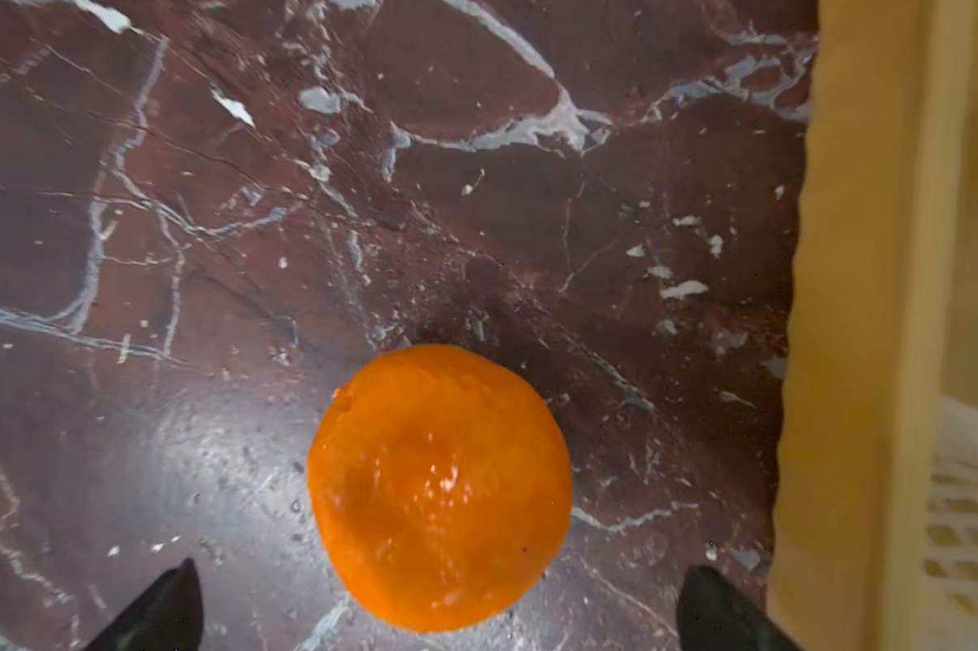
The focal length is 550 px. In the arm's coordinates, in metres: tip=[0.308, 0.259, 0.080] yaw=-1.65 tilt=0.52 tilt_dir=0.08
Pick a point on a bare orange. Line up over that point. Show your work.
Bare orange: at (438, 487)
Where the gripper would land: (449, 536)
Error right in the picture: about -0.003 m
Error up in the picture: about 0.010 m
Picture right, in the arm's axes = (cos(yaw), sin(yaw)) = (cos(-1.65), sin(-1.65)) = (-0.079, -0.997)
Picture up, in the arm's axes = (-sin(yaw), cos(yaw)) = (0.997, -0.079)
Move = error right * picture right + error up * picture up = -0.003 * (-0.079, -0.997) + 0.010 * (0.997, -0.079) = (0.010, 0.002) m
Target = tip + move = (0.308, 0.259) + (0.010, 0.002) = (0.318, 0.261) m
Length of the move = sqrt(0.010^2 + 0.002^2) = 0.010 m
Already lined up (within 0.02 m)? 0.010 < 0.02, so yes
